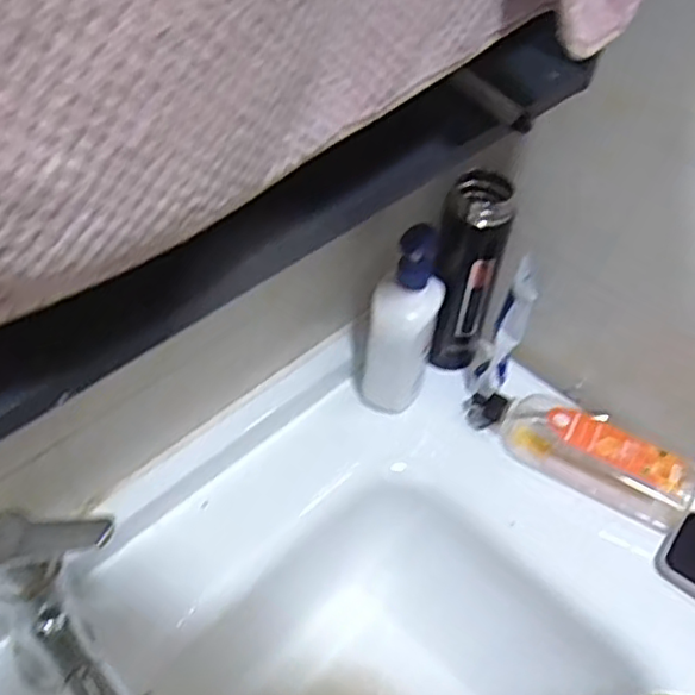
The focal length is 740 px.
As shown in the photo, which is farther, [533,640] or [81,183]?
[533,640]

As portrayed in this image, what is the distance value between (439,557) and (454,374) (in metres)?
0.192

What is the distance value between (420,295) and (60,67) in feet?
1.705

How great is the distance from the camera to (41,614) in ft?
1.559

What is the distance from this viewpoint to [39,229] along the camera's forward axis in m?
0.201

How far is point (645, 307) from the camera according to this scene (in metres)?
0.677

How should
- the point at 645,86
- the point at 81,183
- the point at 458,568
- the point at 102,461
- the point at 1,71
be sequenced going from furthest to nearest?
the point at 458,568 → the point at 102,461 → the point at 645,86 → the point at 81,183 → the point at 1,71

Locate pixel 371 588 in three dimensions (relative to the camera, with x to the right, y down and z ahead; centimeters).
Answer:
(2.4, 23.3, 71.5)

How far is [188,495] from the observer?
652mm

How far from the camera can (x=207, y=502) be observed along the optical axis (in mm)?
662

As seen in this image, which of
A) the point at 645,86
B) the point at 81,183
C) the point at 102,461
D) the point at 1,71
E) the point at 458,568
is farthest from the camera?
the point at 458,568

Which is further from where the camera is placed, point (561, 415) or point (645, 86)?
point (561, 415)

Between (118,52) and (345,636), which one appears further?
(345,636)

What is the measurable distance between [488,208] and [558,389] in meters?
0.236

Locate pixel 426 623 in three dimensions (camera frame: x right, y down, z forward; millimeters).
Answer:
(76, 263, 707)

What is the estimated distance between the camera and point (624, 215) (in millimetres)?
636

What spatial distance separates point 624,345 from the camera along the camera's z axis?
707mm

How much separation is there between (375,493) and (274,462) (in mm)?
102

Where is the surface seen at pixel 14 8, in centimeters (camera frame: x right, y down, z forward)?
(-7.3, -7.4, 16.2)

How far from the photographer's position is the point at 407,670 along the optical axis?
70.0 cm

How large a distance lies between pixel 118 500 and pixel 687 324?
1.695 feet

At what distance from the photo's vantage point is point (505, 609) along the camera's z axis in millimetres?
680

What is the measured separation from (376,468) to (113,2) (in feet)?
1.864
